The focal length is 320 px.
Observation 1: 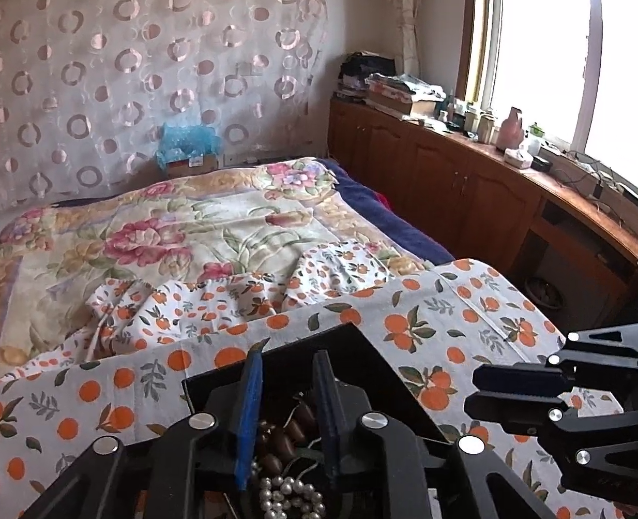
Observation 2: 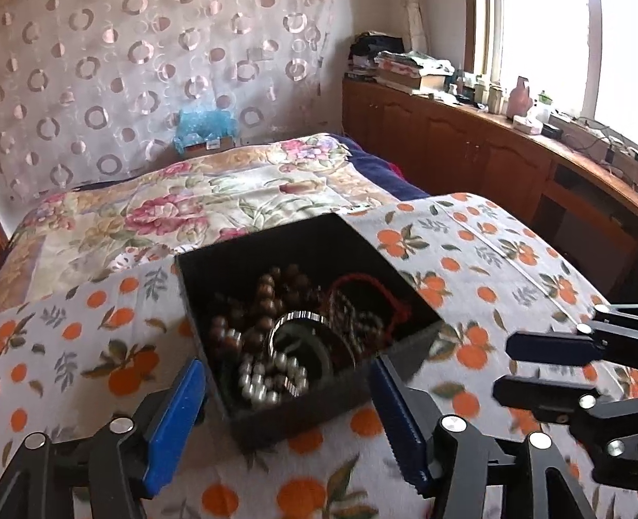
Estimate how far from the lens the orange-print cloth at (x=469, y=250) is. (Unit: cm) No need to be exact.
32 cm.

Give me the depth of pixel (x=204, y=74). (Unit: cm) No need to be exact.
161 cm.

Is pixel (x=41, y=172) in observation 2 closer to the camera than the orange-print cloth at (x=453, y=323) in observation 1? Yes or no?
No.

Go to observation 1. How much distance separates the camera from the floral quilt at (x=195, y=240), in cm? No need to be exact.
89 cm.

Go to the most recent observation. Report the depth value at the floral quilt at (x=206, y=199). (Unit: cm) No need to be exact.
100 cm.

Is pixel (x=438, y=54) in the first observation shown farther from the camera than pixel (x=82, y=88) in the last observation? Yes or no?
Yes.

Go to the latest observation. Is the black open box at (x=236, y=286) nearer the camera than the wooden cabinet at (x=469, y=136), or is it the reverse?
The black open box.

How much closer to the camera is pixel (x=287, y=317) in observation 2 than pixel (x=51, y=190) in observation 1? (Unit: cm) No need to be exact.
118 cm.

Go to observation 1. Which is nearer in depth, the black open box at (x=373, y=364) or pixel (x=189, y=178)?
The black open box at (x=373, y=364).

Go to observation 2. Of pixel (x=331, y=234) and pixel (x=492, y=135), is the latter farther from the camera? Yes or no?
Yes.

